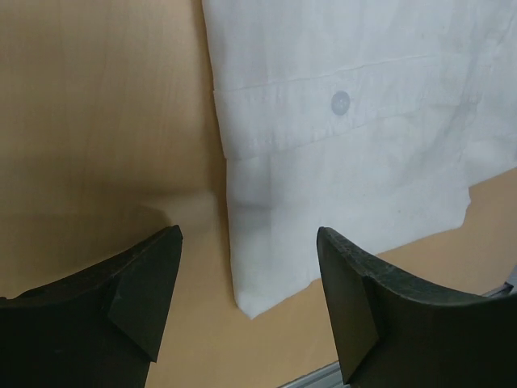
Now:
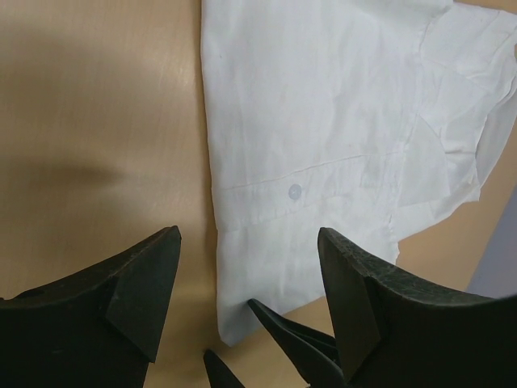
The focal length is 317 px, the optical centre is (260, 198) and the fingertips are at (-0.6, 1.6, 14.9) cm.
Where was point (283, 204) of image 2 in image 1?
[324, 120]
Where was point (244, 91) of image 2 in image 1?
out of view
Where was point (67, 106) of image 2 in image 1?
out of view
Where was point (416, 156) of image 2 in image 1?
[507, 66]
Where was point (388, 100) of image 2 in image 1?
out of view
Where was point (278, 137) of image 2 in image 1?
[317, 7]
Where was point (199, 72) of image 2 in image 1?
out of view
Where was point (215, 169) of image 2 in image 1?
[216, 55]
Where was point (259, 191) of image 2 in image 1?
[287, 95]
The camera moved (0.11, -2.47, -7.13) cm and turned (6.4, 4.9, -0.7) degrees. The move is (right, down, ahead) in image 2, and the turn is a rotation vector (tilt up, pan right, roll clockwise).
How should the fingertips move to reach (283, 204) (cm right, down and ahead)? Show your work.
Match in image 1: (324, 120)
Lens distortion: small
Without the rotation = (324, 120) rotated by (-6.4, -4.9, 0.7) degrees = (296, 158)
Disparity in y = 158 − 204 = -46 px
Pixels from centre = 158 − 198 = -40 px
Depth = (focal length × move down − pixels from centre × move ahead) / disparity = (317 × (-2.47) − (-40) × (-7.13)) / (-46) = (-782.99 − 285.2) / (-46) = -1068.19 / (-46) = 23.2 cm
Right of the camera = (x − centre x) × depth / focal length = (283 − 260) × 23.2 / 317 = 1.7 cm
Down from the camera = (y − centre y) × depth / focal length = (204 − 198) × 23.2 / 317 = 0.4 cm
From the fingertips = (right, down, depth) − fingertips = (1.7, 0.4, 23.2) − (-0.6, 1.6, 14.9) = (2.3, -1.2, 8.3) cm
Would the fingertips close on that exact spot? no
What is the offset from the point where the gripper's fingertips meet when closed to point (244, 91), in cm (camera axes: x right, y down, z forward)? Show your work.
Match in image 1: out of view, so can't triangulate
Depth by eye ≈ 19.4 cm
Right of the camera = (x − centre x) × depth / focal length = (244 − 260) × 19.4 / 317 = -1.0 cm
Down from the camera = (y − centre y) × depth / focal length = (91 − 198) × 19.4 / 317 = -6.5 cm
From the fingertips = (right, down, depth) − fingertips = (-1.0, -6.5, 19.4) − (-0.6, 1.6, 14.9) = (-0.4, -8.1, 4.5) cm
Would the fingertips close on that exact spot? no
